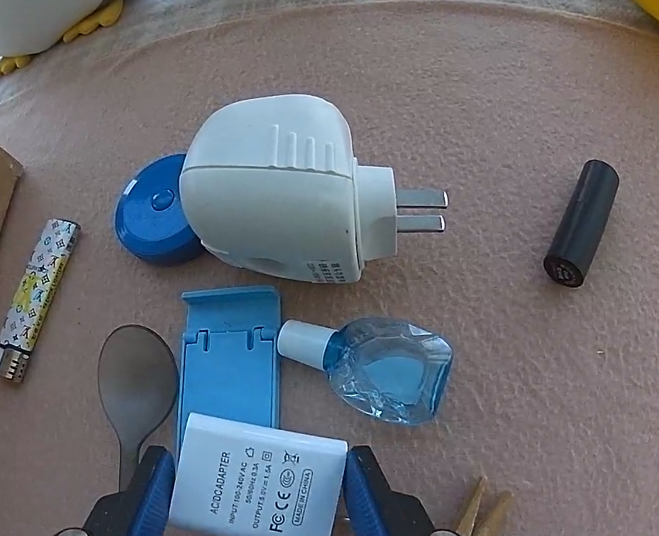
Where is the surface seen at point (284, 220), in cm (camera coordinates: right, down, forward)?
(-1.2, -1.3, 11.9)

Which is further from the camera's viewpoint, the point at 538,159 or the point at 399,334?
the point at 538,159

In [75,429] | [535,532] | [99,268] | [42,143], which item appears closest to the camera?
[535,532]

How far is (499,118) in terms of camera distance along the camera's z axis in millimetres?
176

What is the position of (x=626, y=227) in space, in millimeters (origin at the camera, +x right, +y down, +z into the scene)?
(121, -22, 148)

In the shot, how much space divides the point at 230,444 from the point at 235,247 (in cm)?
5.7

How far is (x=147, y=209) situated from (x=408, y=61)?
5.55 inches

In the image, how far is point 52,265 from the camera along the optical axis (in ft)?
0.566

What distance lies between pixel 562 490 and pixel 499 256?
0.083 metres

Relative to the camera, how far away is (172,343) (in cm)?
15.7

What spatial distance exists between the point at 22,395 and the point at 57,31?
293 millimetres

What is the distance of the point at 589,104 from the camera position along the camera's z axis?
17.5cm

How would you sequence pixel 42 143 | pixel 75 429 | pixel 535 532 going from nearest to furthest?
pixel 535 532 < pixel 75 429 < pixel 42 143

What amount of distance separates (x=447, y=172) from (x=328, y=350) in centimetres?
8.7

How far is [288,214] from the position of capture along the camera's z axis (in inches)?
4.65

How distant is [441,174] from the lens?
6.62 inches

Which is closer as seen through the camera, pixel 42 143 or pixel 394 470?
pixel 394 470

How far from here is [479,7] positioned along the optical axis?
0.693 feet

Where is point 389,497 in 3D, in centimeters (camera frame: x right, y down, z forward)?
(1.5, 5.0, 8.8)

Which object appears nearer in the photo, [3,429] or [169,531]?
[169,531]

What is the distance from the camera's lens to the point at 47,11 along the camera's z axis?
25.1 cm

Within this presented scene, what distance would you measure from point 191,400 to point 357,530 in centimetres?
7.7

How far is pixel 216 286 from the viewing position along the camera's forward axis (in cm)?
16.3
